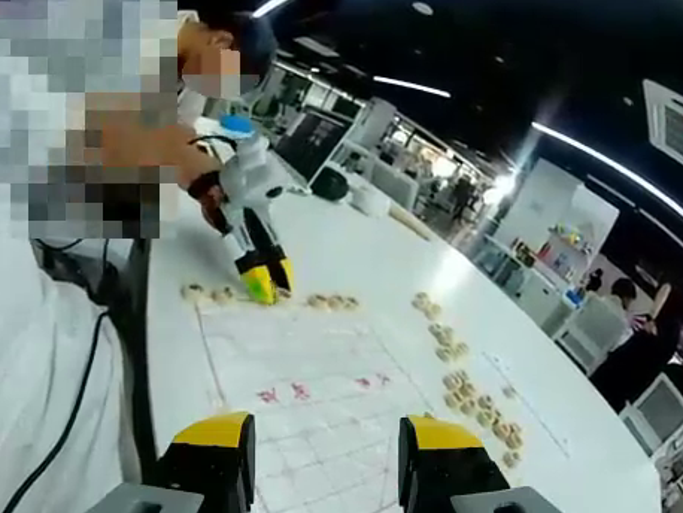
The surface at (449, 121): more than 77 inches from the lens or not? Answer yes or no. Yes.
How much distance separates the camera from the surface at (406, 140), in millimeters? Approximately 4919 millimeters.
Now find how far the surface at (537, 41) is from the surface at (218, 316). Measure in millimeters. Approximately 3227 millimeters.
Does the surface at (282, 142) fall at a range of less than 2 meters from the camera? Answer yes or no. Yes.
